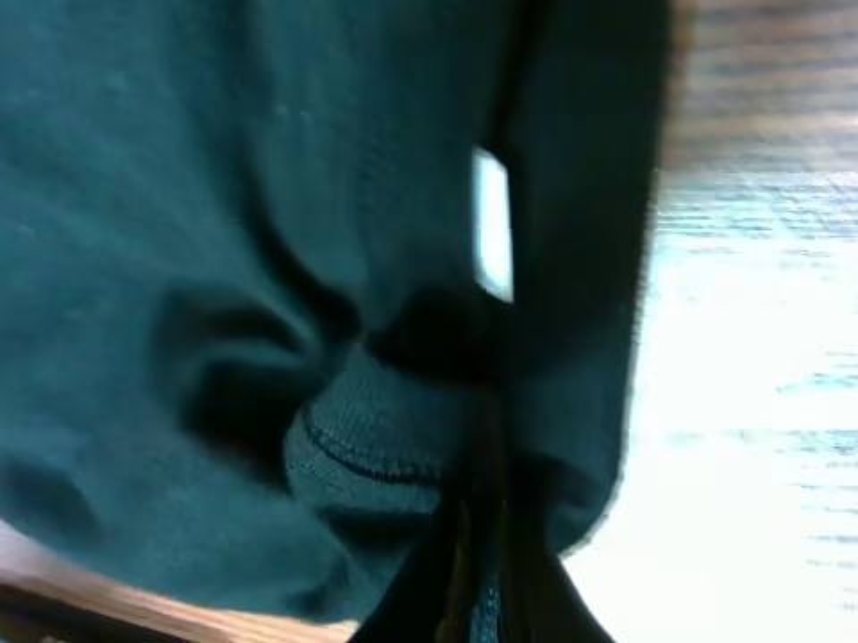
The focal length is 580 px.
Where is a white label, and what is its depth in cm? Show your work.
Location: (490, 225)
Edges: (490, 154), (494, 295)
Size in the image = √((494 − 490)² + (295 − 154)²) = 141 px
Real size ≈ 3.0 cm
Depth = focal length × real size / size in the image = 580 × 3.0 / 141 = 12.3 cm
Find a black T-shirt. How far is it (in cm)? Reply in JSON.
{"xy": [149, 233], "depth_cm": 15.4}
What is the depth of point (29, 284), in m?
0.181
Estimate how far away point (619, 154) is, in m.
0.113
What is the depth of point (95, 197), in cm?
15.3
